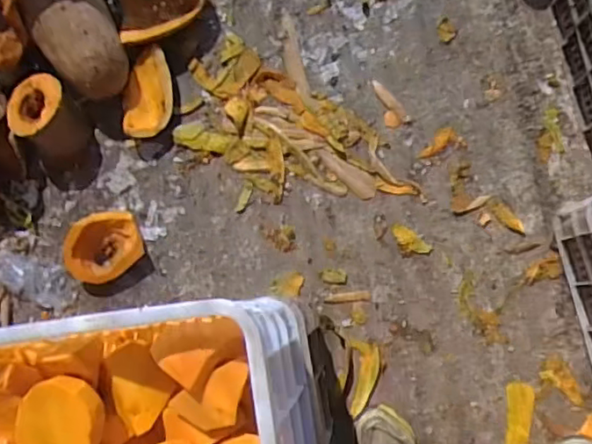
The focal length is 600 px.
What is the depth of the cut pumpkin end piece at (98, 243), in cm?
109.6
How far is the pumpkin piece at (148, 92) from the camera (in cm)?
113.3
